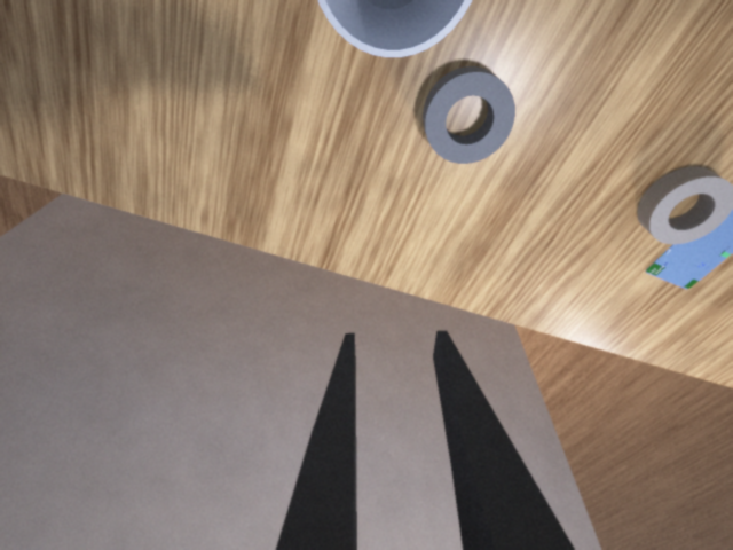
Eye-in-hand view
Give the lateral move that would center the gripper on the roll of tape @ (489, 128). I need it in m. Leave out the unit. Use signs: + is right.
0.079
how far left or right do the fingers have to go to be in line with the card
I need it in m. Leave out the unit. Use signs: + is right.
0.287
Is the roll of tape @ (694, 218) on the gripper's right or left side?
right
Where is point (10, 133) left-right relative to the gripper fingers, and how far? I need it in m. Leave out the unit. Count right as positive.
-0.274
